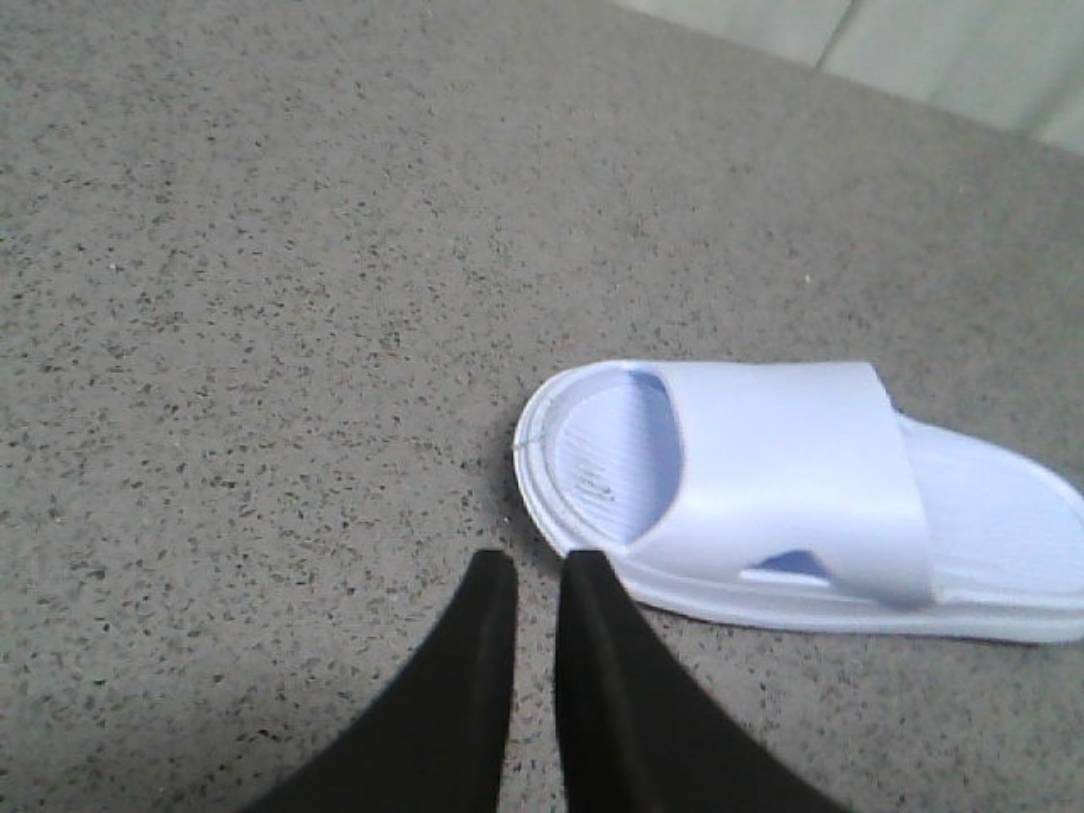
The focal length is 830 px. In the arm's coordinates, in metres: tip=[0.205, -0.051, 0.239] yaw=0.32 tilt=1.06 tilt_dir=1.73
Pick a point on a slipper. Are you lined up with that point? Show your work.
Slipper: pixel (754, 495)
Where the gripper would land if lowered straight down: (374, 810)
Gap right in the image ~ 0.097 m
Gap up in the image ~ 0.087 m
Image right, in the arm's axes = (cos(yaw), sin(yaw)) = (cos(0.32), sin(0.32)) = (0.949, 0.315)
Image up, in the arm's axes = (-sin(yaw), cos(yaw)) = (-0.315, 0.949)
Move = gap right * image right + gap up * image up = 0.097 * (0.949, 0.315) + 0.087 * (-0.315, 0.949) = (0.065, 0.113) m
Goal = tip + move = (0.205, -0.051) + (0.065, 0.113) = (0.270, 0.062) m
Length of the move = sqrt(0.065**2 + 0.113**2) = 0.130 m
Lined up (within 0.02 m)? 0.130 >= 0.02, so no
